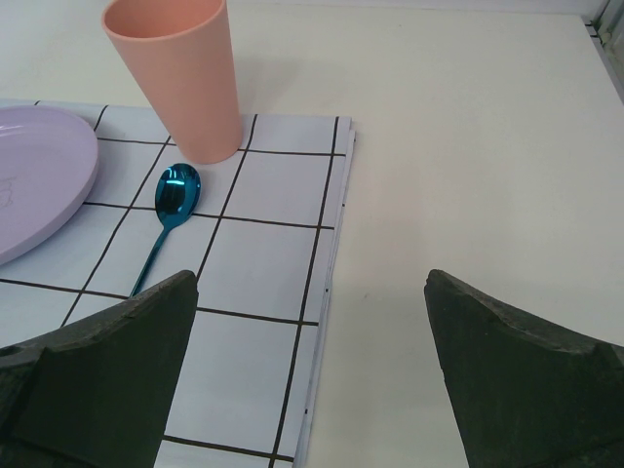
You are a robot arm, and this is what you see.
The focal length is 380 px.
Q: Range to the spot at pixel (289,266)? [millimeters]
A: Roughly 289 mm.
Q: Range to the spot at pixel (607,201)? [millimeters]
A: Roughly 318 mm.
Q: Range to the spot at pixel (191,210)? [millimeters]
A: Roughly 315 mm.
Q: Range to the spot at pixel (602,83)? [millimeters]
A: Roughly 416 mm.
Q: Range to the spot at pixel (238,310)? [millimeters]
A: Roughly 270 mm.
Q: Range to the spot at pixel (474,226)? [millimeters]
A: Roughly 307 mm.
